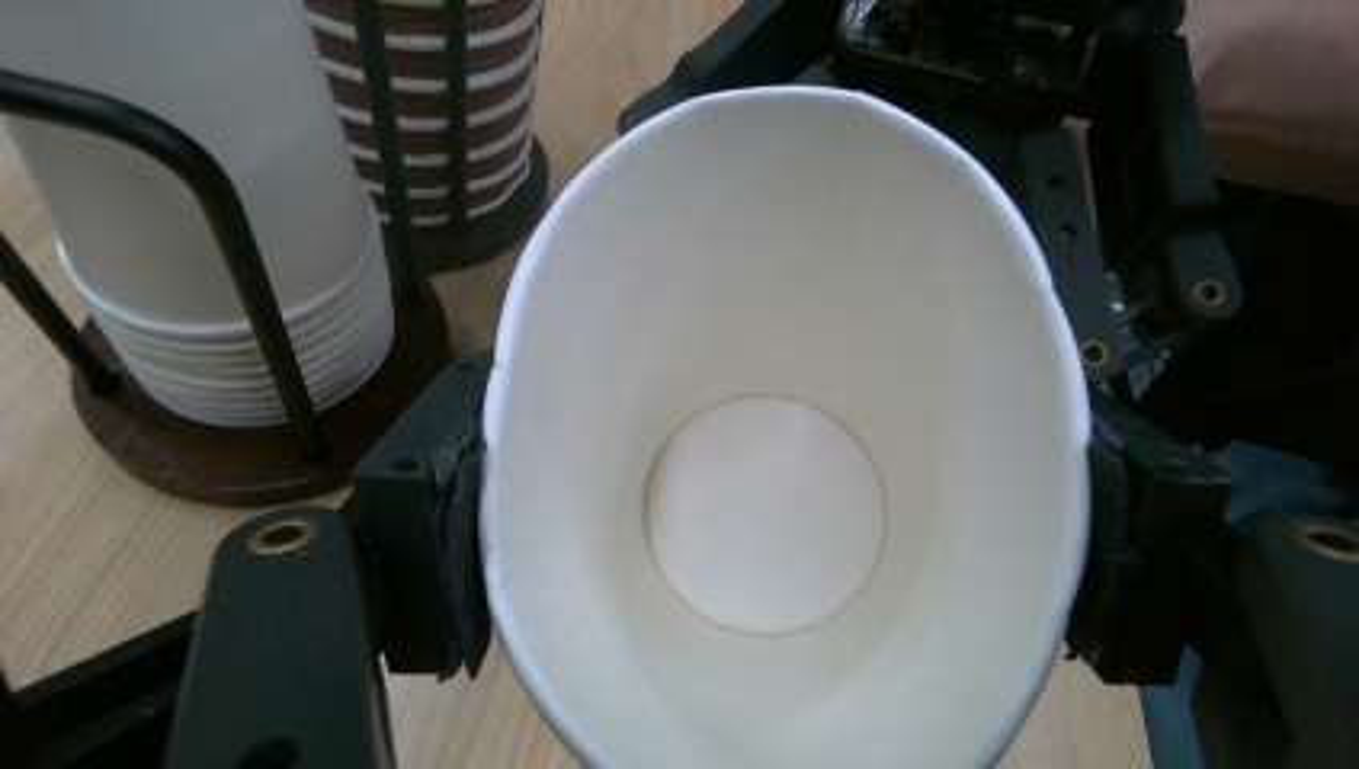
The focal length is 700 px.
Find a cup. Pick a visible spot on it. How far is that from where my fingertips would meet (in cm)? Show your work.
Where the fingertips would meet: at (738, 430), depth ~ 11.4 cm
Cup: at (770, 322), depth ~ 11.4 cm
Forward = object depth - fingertip depth = 11.4 - 11.4 = 0.0 cm
Right of the fingertips ~ 0.5 cm
Down from the fingertips ~ -1.8 cm
Distance = sqrt(forward**2 + right**2 + down**2) = sqrt(0.0**2 + 0.5**2 + (-1.8)**2) = 1.9 cm
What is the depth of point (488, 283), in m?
0.27
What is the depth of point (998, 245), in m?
0.08
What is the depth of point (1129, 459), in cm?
7.1
